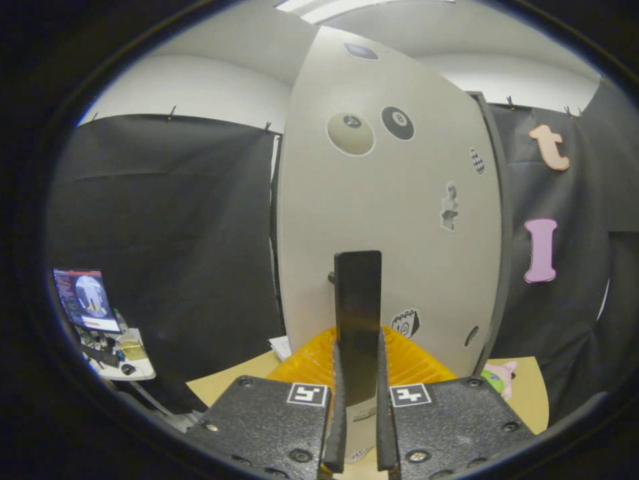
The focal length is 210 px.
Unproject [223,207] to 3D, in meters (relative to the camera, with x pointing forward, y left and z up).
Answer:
(0.870, 0.428, 0.163)

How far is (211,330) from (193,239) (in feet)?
1.517

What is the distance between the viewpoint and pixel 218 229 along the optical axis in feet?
2.822

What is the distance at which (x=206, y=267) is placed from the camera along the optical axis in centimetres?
82.3

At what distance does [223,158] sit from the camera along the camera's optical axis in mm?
832

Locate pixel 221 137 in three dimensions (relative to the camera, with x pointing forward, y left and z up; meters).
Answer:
(0.798, 0.479, 0.530)

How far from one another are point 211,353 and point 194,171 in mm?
925

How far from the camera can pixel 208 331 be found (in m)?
0.792

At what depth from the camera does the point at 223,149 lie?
822 millimetres

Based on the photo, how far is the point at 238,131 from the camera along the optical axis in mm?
850

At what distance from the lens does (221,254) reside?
87.1cm

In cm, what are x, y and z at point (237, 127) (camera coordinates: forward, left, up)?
(84.2, 42.6, 61.3)

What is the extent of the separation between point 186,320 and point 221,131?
0.960 m

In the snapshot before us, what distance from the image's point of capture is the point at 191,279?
773 millimetres

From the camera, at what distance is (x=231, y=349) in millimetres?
853
